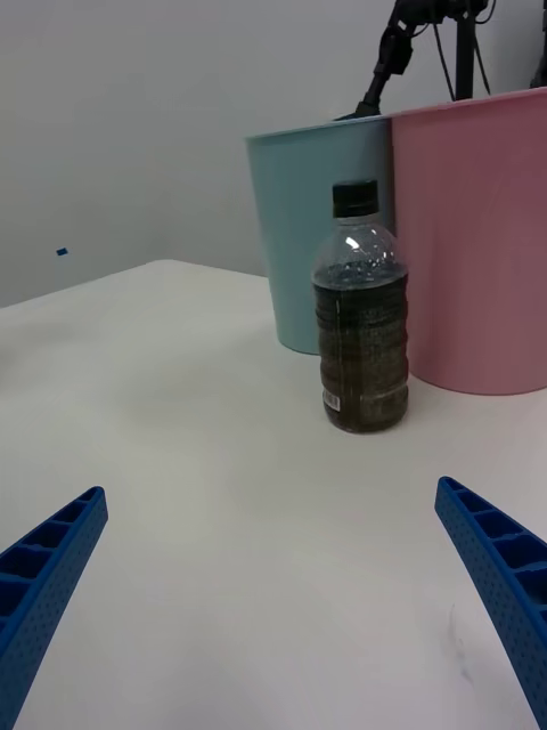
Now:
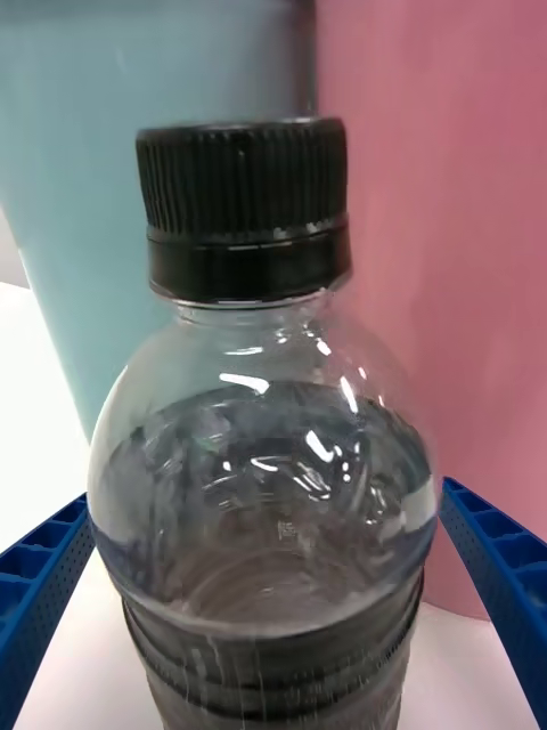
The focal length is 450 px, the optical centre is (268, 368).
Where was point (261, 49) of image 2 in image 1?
[371, 142]
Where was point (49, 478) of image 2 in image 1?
[258, 347]
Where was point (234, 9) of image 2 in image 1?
[361, 130]
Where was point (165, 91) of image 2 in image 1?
[333, 162]
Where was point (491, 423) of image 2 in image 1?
[452, 282]
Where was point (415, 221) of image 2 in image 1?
[419, 205]
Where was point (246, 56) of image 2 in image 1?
[365, 146]
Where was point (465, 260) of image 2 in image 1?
[435, 217]
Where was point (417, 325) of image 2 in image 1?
[423, 244]
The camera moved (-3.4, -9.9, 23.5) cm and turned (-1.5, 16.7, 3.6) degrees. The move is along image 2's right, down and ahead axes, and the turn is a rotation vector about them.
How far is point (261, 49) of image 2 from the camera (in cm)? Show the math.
Match in image 1: (371, 142)
Lens distortion: too large to triangulate
Depth ≈ 14.9 cm
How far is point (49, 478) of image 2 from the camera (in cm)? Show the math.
Match in image 1: (258, 347)
Lens distortion: small
With the camera's turn undone = (258, 347) rotated by (1.5, -16.7, -3.6) degrees = (120, 339)
Parallax in y = 339 − 478 = -139 px
Pixels from centre = 339 − 368 = -29 px
Depth = (focal length × move down − pixels from centre × move ahead) / parallax = (450 × (-9.9) − (-29) × 23.5) / (-139) = (-4455 − (-681.5)) / (-139) = -3773.5 / (-139) = 27.1 cm
